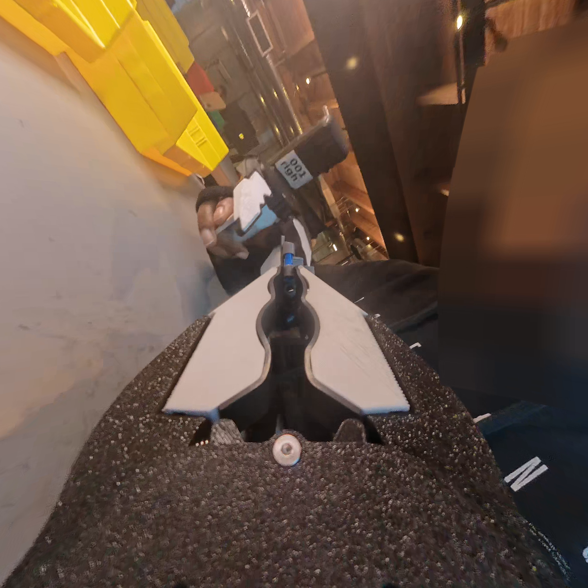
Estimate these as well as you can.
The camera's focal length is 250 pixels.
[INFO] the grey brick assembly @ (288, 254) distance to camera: 0.14 m
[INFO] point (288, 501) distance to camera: 0.04 m
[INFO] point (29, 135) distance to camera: 0.17 m
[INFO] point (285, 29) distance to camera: 4.39 m
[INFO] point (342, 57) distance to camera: 3.22 m
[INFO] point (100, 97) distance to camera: 0.32 m
